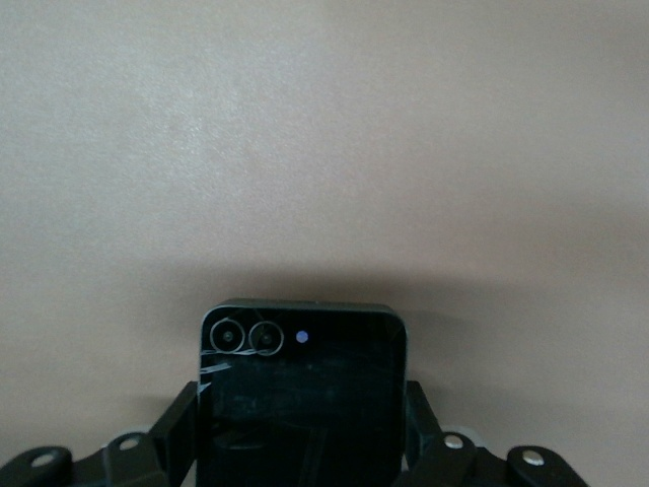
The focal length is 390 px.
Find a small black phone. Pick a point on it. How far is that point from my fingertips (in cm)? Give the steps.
Where the fingertips would meet: at (303, 396), depth ≈ 16.4 cm
Small black phone: at (302, 380), depth ≈ 13.1 cm
Ahead = object depth − fingertip depth = 13.1 − 16.4 = -3.3 cm
Right of the fingertips ≈ 0.2 cm
Down from the fingertips ≈ -1.8 cm
Straight-line distance = √(ahead² + right² + down²) = √((-3.3)² + 0.2² + (-1.8)²) = 3.8 cm
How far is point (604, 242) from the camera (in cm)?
17.5
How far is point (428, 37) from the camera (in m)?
0.16
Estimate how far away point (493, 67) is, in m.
0.16
